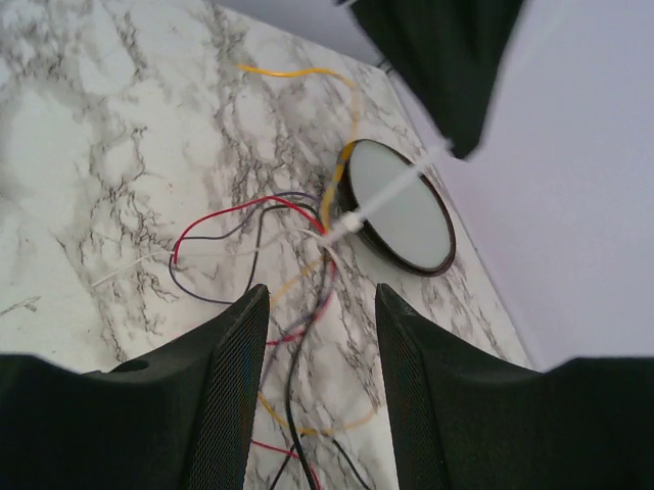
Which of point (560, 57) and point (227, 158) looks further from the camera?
point (560, 57)

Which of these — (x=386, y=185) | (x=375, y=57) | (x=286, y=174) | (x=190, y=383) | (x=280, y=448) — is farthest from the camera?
(x=375, y=57)

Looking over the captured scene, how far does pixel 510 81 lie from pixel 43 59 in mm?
622

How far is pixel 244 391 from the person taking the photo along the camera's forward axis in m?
0.107

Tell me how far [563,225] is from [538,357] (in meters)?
0.202

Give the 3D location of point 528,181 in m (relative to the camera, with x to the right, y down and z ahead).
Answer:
(0.310, -0.102, 0.619)

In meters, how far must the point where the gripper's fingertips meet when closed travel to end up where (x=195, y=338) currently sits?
0.061

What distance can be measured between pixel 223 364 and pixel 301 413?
0.866 feet

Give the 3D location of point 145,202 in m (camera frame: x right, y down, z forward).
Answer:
(-0.153, -0.037, 0.333)

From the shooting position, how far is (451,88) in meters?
0.159

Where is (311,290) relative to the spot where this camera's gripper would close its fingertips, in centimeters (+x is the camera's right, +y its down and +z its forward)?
(-1.2, 2.5, 24.6)

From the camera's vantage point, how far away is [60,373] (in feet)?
0.129

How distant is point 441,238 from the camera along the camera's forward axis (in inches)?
21.26

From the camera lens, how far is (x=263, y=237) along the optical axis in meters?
0.390

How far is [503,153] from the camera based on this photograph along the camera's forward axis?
2.124ft

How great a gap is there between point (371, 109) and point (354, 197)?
25.8cm

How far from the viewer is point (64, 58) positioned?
35.3 centimetres

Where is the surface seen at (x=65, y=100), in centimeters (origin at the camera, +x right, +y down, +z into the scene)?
(-22.1, -12.3, 33.4)

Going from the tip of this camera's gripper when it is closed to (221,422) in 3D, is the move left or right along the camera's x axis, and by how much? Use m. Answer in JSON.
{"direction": "left", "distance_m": 0.017}

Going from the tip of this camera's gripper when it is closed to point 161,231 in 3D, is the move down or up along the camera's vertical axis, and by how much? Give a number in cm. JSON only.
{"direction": "up", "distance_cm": 3.1}

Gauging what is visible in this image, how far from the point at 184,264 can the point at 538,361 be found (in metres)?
0.535

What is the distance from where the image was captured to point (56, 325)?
253mm

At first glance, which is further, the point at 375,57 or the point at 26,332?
the point at 375,57

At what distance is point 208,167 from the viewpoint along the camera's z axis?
0.391m

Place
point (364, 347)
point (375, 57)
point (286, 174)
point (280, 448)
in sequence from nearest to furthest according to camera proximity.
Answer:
point (280, 448) < point (364, 347) < point (286, 174) < point (375, 57)

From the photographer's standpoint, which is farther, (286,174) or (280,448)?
(286,174)

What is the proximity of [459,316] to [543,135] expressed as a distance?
31.3 cm
